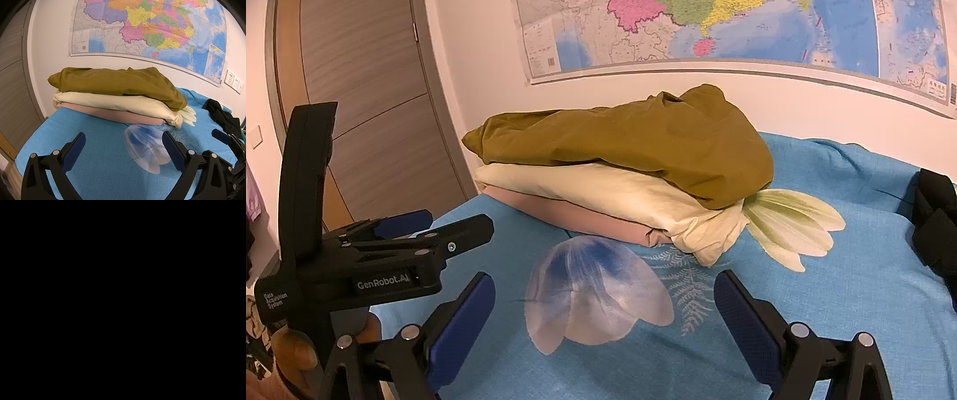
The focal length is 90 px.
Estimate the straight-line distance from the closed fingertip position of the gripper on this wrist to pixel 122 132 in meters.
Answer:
0.10

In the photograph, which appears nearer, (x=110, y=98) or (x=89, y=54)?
(x=110, y=98)

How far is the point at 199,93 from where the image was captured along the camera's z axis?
0.39 meters

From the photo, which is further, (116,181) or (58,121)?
(58,121)

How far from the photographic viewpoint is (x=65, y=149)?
6.9cm

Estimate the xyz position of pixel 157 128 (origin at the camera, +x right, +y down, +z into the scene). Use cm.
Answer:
(9.7, 6.1, 25.2)

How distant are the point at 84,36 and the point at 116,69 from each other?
10.99 inches

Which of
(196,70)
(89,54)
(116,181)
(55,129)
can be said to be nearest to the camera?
(116,181)

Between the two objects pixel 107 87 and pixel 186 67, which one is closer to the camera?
pixel 107 87

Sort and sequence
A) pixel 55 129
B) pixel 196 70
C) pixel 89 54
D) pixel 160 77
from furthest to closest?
pixel 89 54, pixel 196 70, pixel 160 77, pixel 55 129

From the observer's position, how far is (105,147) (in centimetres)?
18.9

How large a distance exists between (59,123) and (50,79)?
0.18 meters

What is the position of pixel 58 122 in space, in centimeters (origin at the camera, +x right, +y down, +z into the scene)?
(-18.4, 4.6, 22.3)

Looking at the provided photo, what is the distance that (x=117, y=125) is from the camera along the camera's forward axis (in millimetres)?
246

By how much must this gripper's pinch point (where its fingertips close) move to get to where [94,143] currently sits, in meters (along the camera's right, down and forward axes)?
(-0.065, 0.048, 0.063)

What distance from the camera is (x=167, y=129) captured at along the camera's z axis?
0.25 metres

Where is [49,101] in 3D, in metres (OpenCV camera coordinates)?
(-0.795, -0.057, 0.794)

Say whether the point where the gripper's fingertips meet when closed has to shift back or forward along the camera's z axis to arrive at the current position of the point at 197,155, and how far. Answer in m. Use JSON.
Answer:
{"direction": "back", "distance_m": 0.074}

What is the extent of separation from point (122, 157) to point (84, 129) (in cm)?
11.7

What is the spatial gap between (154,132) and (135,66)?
12.71 inches

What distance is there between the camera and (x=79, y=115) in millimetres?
256

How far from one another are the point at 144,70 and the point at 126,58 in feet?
0.46

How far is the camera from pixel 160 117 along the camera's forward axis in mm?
230

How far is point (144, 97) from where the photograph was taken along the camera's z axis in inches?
9.33

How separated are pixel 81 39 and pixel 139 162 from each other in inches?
23.98

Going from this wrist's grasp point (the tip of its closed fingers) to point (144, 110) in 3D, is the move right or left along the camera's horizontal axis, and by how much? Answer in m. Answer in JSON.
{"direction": "right", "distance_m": 0.051}

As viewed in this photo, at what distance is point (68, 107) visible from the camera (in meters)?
0.27
